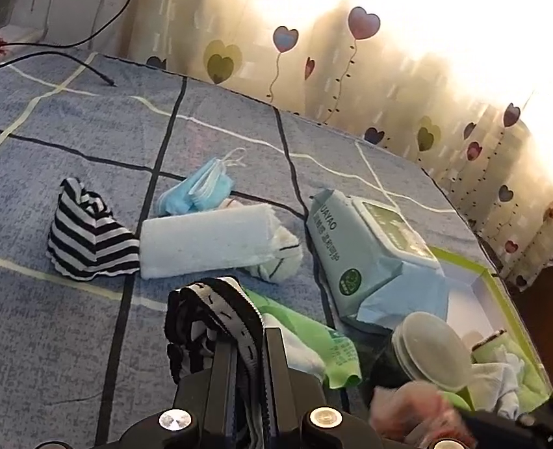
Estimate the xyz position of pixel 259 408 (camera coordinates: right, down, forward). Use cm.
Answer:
(-0.4, 5.4, 10.9)

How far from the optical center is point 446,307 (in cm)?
33.1

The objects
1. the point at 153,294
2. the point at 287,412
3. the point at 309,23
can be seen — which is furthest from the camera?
the point at 309,23

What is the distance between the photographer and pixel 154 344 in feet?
0.779

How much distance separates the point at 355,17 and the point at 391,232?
536mm

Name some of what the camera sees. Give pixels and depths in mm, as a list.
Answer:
- wipes pack [367,251]: 333 mm

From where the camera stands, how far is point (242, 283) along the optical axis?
317 mm

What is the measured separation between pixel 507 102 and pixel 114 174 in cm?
90.8

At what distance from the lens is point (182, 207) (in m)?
0.327

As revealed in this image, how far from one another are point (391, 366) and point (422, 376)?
0.089ft

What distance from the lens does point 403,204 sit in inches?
23.20

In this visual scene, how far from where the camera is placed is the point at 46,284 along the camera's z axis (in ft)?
0.757

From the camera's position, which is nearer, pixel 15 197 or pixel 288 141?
pixel 15 197

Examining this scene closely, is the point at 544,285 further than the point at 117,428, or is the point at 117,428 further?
the point at 544,285

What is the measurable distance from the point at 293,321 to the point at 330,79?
0.609 m

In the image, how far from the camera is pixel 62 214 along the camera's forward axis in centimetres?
23.4

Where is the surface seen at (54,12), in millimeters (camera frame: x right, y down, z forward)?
(-415, -416, 603)

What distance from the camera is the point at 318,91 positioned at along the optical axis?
2.525 feet
